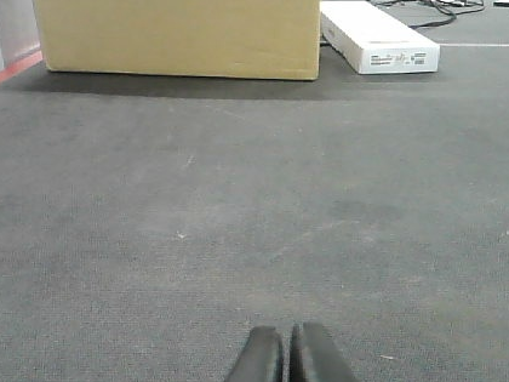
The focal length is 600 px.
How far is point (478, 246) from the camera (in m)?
0.493
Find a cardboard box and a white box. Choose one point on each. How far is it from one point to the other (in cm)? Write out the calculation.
Cardboard box: at (153, 12), depth ≈ 94.6 cm
White box: at (371, 39), depth ≈ 106.9 cm
Offset across the image ≈ 36.0 cm
Depth offset = 106.9 - 94.6 = 12.3 cm
Distance = sqrt(offset across the image^2 + depth offset^2) = sqrt(36.0^2 + 12.3^2) = 38.0 cm
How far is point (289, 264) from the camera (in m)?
0.464
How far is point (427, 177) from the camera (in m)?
0.623
